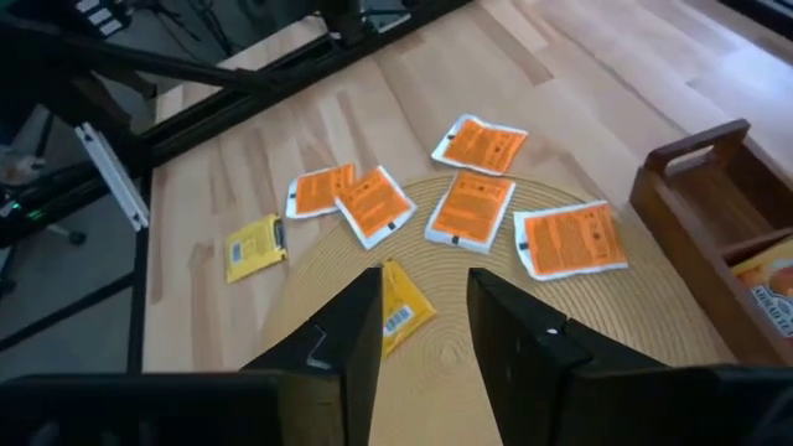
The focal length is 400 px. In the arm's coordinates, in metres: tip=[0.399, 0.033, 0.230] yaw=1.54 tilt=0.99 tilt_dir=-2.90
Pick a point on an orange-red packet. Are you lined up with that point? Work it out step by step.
Orange-red packet: pixel (565, 236)
Going straight down, the gripper lands at: (528, 409)
Gap right in the image ≈ 0.054 m
Gap up in the image ≈ 0.133 m
Image right, in the arm's axes = (cos(yaw), sin(yaw)) = (cos(1.54), sin(1.54)) = (0.031, 1.000)
Image up, in the arm's axes = (-sin(yaw), cos(yaw)) = (-1.000, 0.031)
Move = gap right × image right + gap up × image up = 0.054 × (0.031, 1.000) + 0.133 × (-1.000, 0.031) = (-0.131, 0.058) m
Target = tip + move = (0.399, 0.033) + (-0.131, 0.058) = (0.268, 0.091) m
Distance to move = √((-0.131)² + 0.058²) = 0.143 m
Lined up (within 0.02 m)? 0.143 ≥ 0.02, so no
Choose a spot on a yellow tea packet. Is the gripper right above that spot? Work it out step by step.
Yellow tea packet: pixel (254, 243)
Going straight down, the gripper lands at: (528, 409)
Gap right in the image ≈ -0.271 m
Gap up in the image ≈ 0.185 m
Image right, in the arm's axes = (cos(yaw), sin(yaw)) = (cos(1.54), sin(1.54)) = (0.031, 1.000)
Image up, in the arm's axes = (-sin(yaw), cos(yaw)) = (-1.000, 0.031)
Move = gap right × image right + gap up × image up = -0.271 × (0.031, 1.000) + 0.185 × (-1.000, 0.031) = (-0.193, -0.265) m
Target = tip + move = (0.399, 0.033) + (-0.193, -0.265) = (0.206, -0.232) m
Distance to move = √((-0.193)² + (-0.265)²) = 0.328 m
Lined up (within 0.02 m)? 0.328 ≥ 0.02, so no
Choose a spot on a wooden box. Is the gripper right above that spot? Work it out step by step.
Wooden box: pixel (711, 193)
Going straight down, the gripper lands at: (528, 409)
Gap right in the image ≈ 0.170 m
Gap up in the image ≈ 0.151 m
Image right, in the arm's axes = (cos(yaw), sin(yaw)) = (cos(1.54), sin(1.54)) = (0.031, 1.000)
Image up, in the arm's axes = (-sin(yaw), cos(yaw)) = (-1.000, 0.031)
Move = gap right × image right + gap up × image up = 0.170 × (0.031, 1.000) + 0.151 × (-1.000, 0.031) = (-0.146, 0.175) m
Target = tip + move = (0.399, 0.033) + (-0.146, 0.175) = (0.253, 0.208) m
Distance to move = √((-0.146)² + 0.175²) = 0.228 m
Lined up (within 0.02 m)? 0.228 ≥ 0.02, so no
